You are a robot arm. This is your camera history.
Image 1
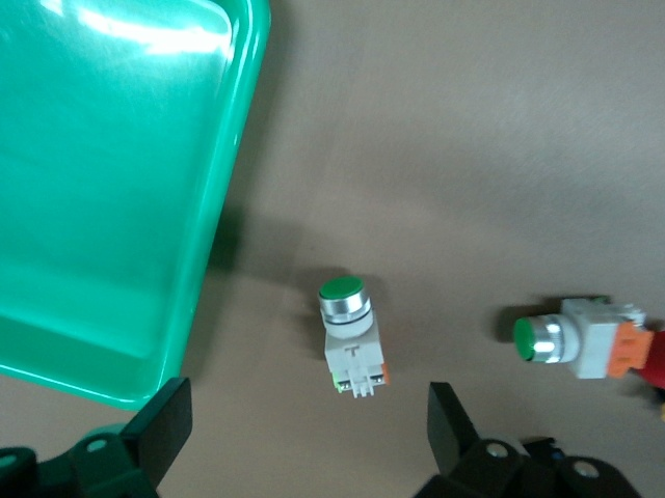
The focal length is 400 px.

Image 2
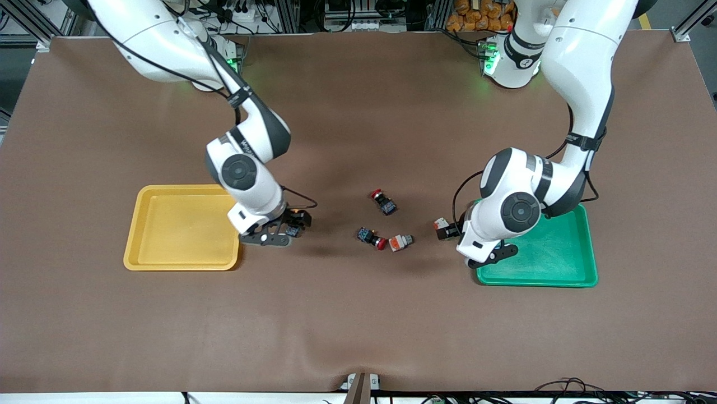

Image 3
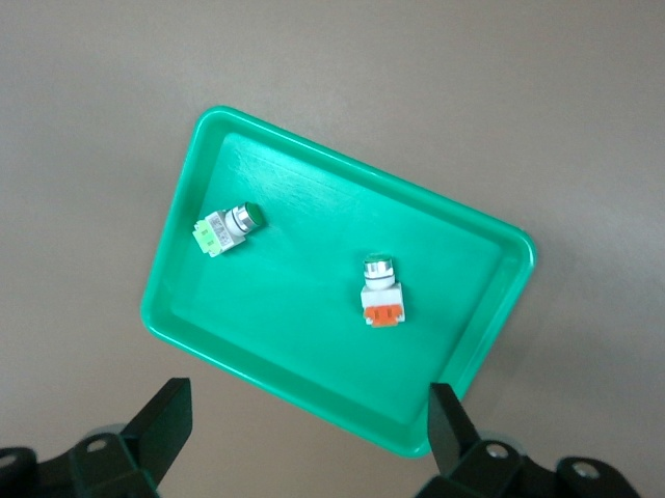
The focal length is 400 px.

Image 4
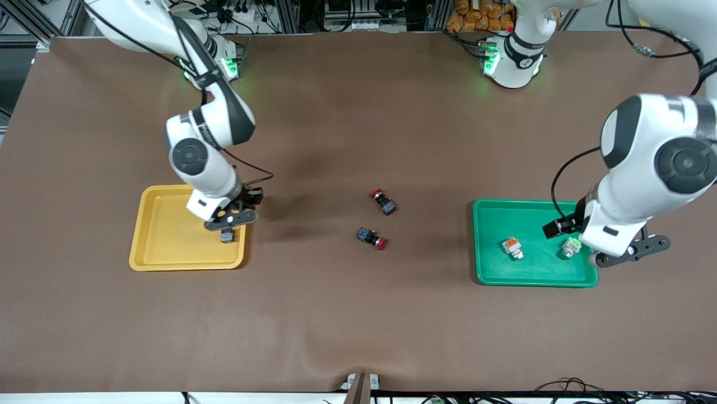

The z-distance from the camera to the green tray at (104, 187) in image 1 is 8.7 inches.
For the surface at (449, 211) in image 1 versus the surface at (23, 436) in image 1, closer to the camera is the surface at (449, 211) in image 1.
